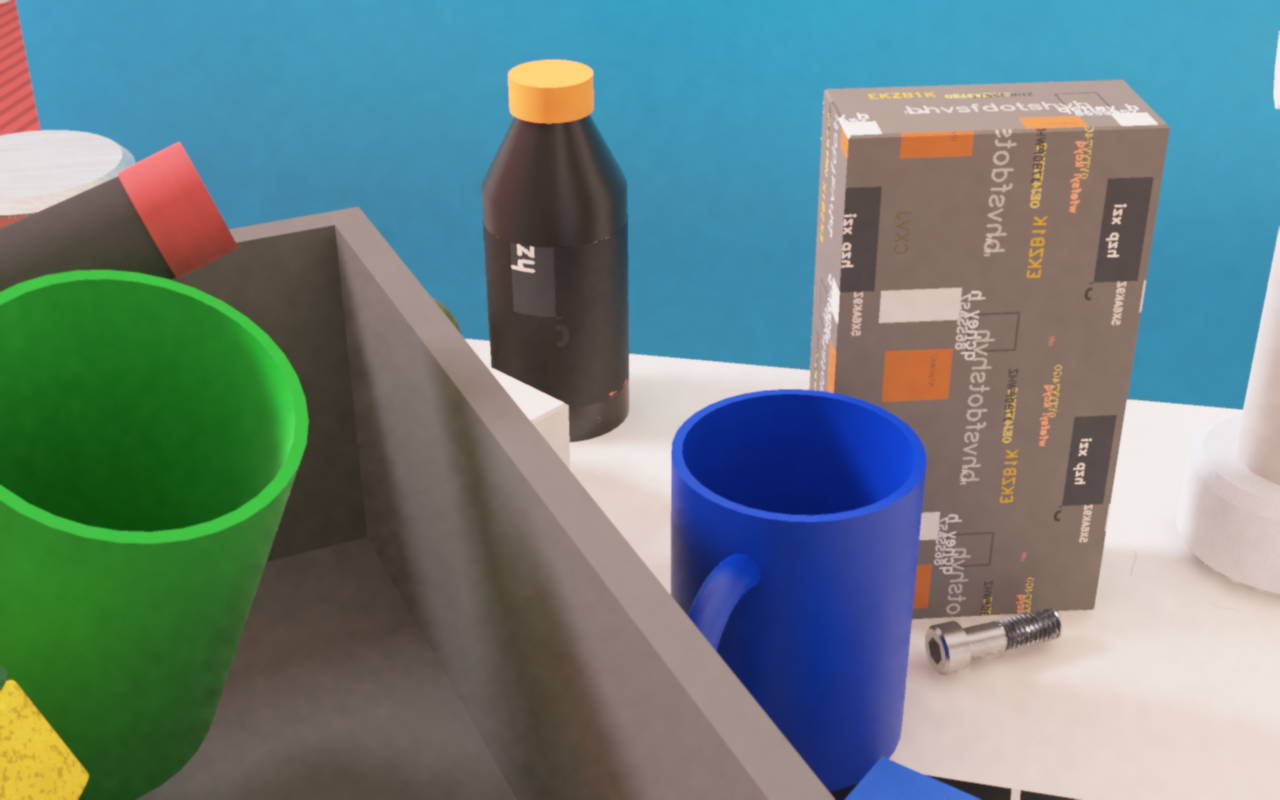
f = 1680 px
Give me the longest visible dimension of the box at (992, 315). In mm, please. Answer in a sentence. The maximum extent of the box at (992, 315) is roughly 170 millimeters.
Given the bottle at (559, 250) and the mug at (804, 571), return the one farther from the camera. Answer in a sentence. Out of the bottle at (559, 250) and the mug at (804, 571), the one further from the camera is the bottle.
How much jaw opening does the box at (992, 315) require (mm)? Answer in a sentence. The true width of the box at (992, 315) is 95 millimeters.
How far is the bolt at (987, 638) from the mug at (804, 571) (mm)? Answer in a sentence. The straight-line distance between the bolt at (987, 638) and the mug at (804, 571) is 108 millimeters.
